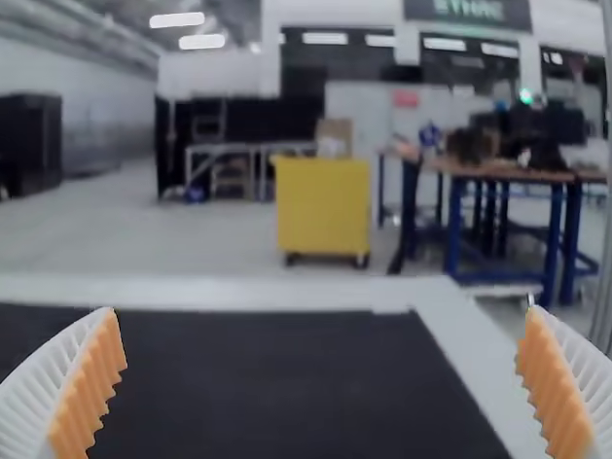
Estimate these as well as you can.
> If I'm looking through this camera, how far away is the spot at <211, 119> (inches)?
252.1 in
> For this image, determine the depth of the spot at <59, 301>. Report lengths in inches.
38.4 in
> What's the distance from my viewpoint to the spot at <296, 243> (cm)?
389.8 cm
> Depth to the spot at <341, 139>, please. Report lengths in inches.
157.0 in
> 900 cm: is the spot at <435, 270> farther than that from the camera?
no
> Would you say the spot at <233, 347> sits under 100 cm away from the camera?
yes
